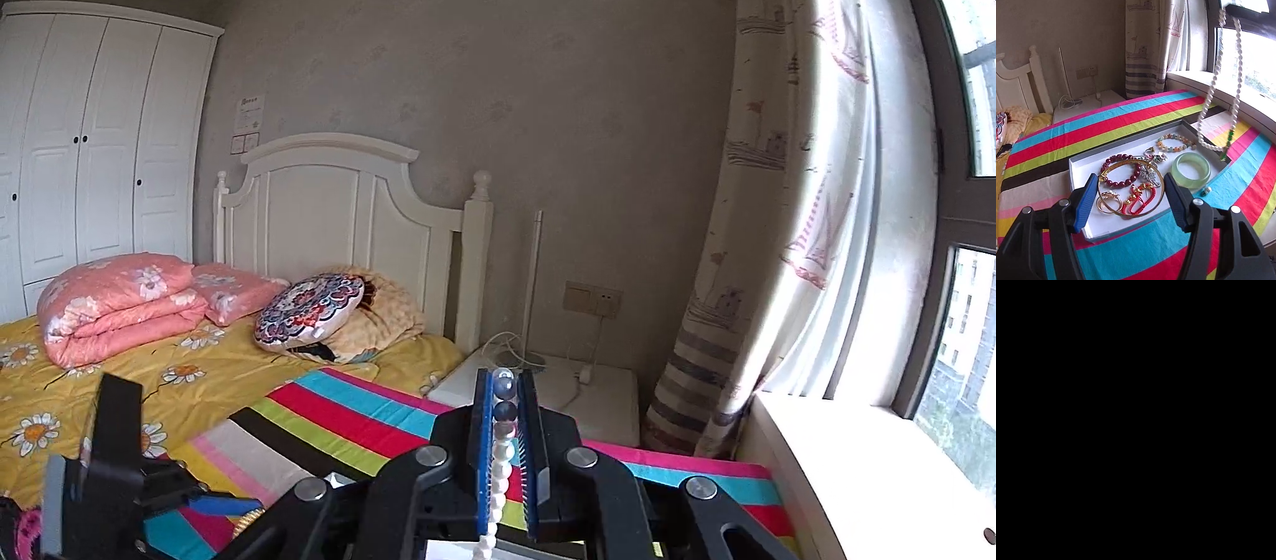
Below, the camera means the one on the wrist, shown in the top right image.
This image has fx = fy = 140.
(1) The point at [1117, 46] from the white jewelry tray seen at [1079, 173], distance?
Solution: Roughly 108.4 centimetres.
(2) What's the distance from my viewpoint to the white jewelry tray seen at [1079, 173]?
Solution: 25.7 centimetres or so.
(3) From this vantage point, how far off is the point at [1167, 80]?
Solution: Maybe 73.8 centimetres.
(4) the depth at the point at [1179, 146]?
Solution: Looks like 30.8 centimetres.
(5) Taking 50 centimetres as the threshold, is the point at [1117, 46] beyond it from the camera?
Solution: Yes.
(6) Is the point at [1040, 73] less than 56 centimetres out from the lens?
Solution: No.
